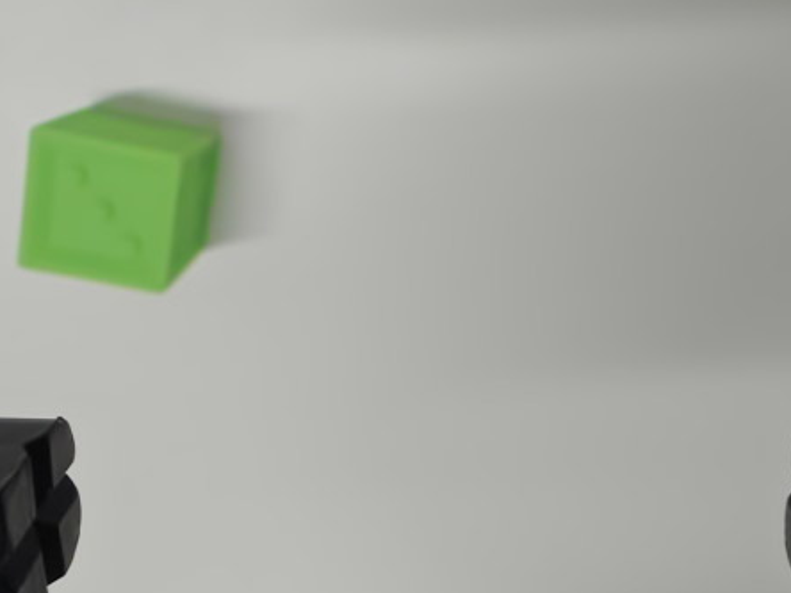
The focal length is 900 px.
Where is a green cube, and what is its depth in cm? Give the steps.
Position in the image: (120, 180)
Endpoints: (26, 178), (208, 213)
Span in the image = sqrt((208 - 26)**2 + (213 - 178)**2) = 185 px
Physical span ~ 7.1 cm
Depth = focal length * physical span / span in the image = 900 * 7.1 / 185 = 34.5 cm
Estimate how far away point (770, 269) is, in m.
0.388
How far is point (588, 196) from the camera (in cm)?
38.3
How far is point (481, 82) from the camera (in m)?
0.373
